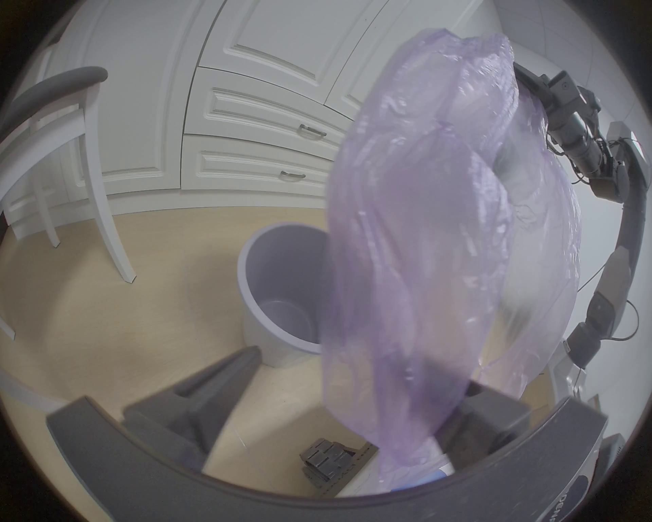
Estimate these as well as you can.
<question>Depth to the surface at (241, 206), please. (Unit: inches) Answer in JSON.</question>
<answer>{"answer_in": 25.4}</answer>
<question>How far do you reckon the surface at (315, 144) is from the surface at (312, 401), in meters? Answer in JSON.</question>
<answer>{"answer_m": 0.785}</answer>
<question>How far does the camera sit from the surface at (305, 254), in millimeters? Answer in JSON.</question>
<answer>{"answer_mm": 362}</answer>
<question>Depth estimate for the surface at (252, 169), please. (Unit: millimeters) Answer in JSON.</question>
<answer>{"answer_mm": 541}</answer>
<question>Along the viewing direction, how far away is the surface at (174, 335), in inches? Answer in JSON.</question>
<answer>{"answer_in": 11.2}</answer>
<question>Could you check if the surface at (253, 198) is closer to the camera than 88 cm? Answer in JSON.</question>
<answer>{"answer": true}</answer>
